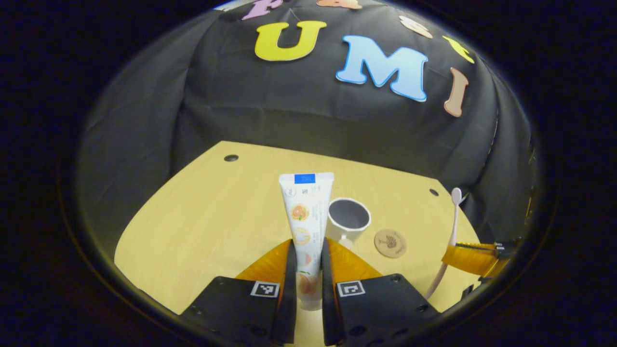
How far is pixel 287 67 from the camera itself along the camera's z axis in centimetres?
45.4

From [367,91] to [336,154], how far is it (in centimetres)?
33.6

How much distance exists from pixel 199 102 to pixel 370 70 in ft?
2.549

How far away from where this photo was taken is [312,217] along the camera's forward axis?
104 millimetres

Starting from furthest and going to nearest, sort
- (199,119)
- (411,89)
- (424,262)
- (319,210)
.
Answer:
(199,119) > (411,89) > (424,262) > (319,210)

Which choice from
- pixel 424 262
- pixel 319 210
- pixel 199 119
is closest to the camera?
pixel 319 210

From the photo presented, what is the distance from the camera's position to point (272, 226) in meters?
0.320

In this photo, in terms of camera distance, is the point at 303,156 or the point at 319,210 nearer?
the point at 319,210

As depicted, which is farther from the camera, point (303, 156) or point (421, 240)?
point (303, 156)

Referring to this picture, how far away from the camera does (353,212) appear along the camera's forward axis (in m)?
0.287

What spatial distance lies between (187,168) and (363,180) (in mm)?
670

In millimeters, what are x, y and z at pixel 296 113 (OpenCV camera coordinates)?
(-48, -291, 572)

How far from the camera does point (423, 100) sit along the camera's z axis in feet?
1.379

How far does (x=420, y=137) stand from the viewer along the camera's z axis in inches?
20.66

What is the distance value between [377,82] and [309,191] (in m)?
0.609

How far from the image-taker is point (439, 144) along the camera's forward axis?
19.98 inches

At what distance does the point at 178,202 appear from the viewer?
317 mm

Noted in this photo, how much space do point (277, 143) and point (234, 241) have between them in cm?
51.0

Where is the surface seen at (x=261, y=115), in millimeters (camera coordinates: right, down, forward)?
(-197, -296, 584)

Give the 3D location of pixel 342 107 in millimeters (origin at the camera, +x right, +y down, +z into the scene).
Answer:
(132, -311, 538)

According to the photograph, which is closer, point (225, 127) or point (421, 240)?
point (421, 240)

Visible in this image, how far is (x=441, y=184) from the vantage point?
62.2cm

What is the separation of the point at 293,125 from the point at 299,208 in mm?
574
